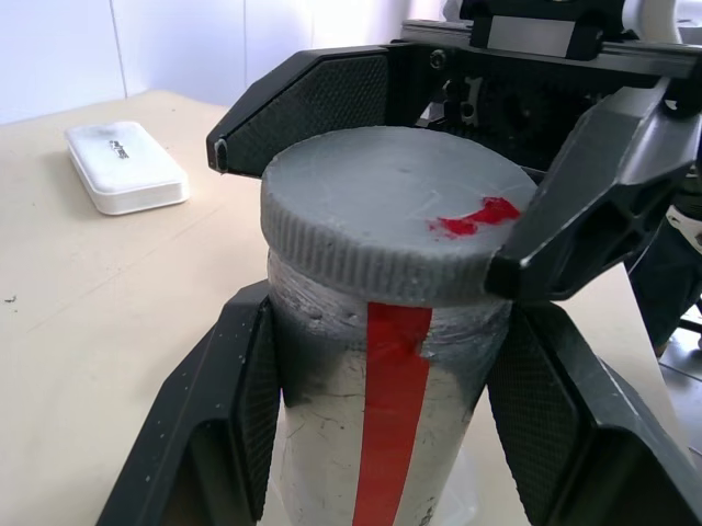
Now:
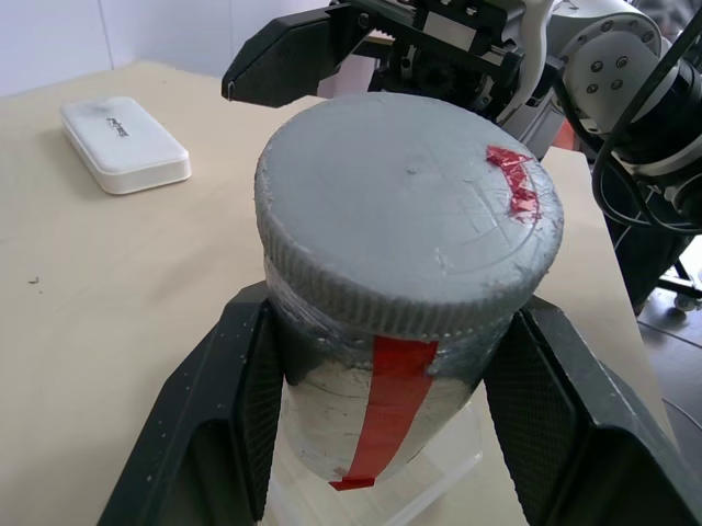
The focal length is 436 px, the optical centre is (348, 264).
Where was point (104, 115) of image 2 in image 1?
[108, 138]
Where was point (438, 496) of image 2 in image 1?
out of view
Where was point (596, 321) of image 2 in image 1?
[611, 358]
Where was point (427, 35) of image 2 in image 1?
moved
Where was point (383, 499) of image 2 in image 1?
out of view
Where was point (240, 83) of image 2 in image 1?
moved
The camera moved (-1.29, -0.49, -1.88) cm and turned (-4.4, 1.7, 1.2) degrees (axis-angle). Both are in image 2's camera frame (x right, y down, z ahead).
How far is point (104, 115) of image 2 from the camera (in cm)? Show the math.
In image 1: (108, 138)
Lens distortion: small
Corrected for the turn = (108, 138) rotated by (4.4, -1.7, -1.2) degrees = (81, 104)
Shift in x = 81 − 104 = -23 px
Pixels from centre = 81 − 348 = -267 px
Depth = (focal length × move right − pixels from centre × move ahead) / shift = (436 × (-1.29) − (-267) × (-1.88)) / (-23) = (-562.44 − 501.96) / (-23) = -1064.4 / (-23) = 46.3 cm
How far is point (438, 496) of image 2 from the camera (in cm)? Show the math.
In image 1: out of view, so can't triangulate
Depth by eye ≈ 19.0 cm
